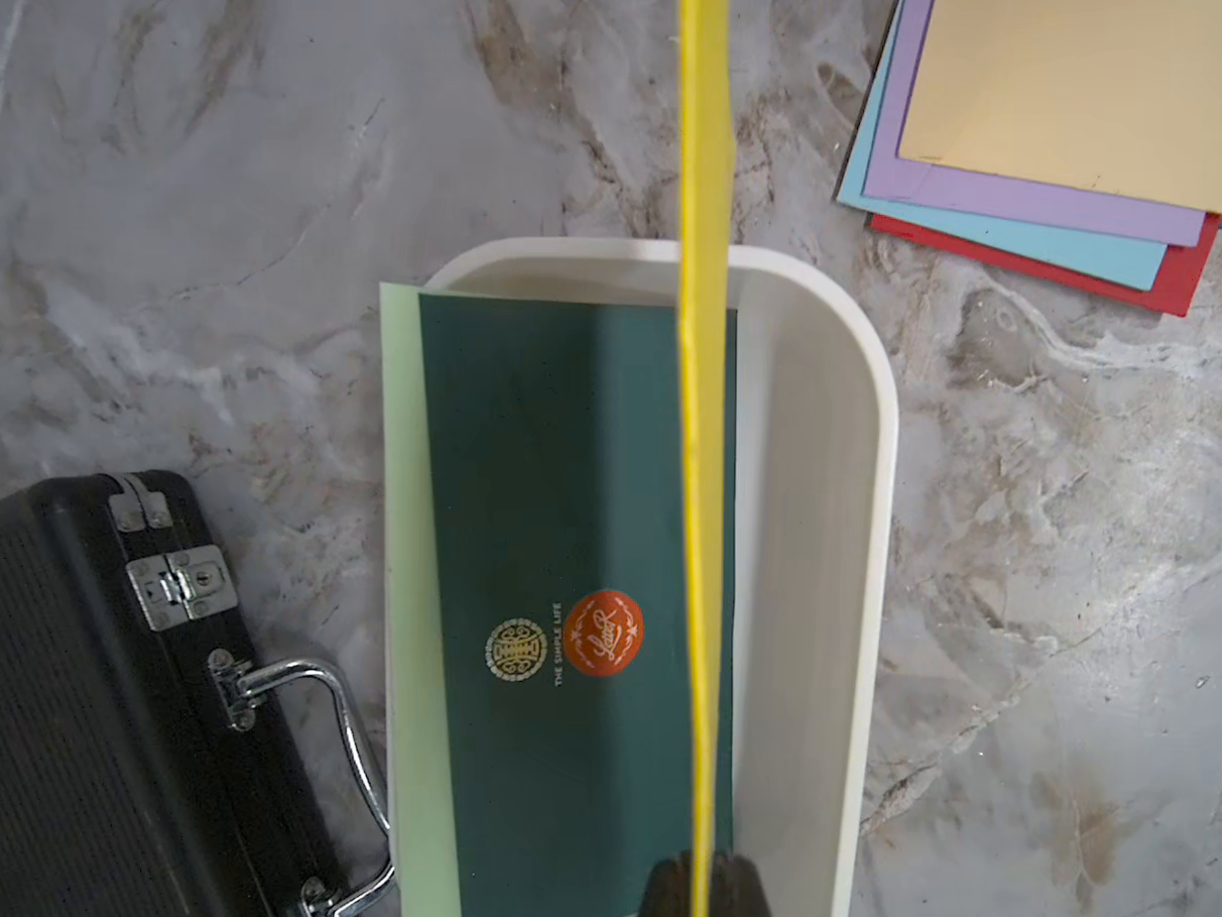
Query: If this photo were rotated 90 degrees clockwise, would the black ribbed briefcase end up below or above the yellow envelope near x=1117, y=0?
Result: Above
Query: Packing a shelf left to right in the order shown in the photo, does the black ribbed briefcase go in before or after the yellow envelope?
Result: Before
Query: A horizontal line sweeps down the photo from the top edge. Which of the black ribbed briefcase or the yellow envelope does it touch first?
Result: The yellow envelope
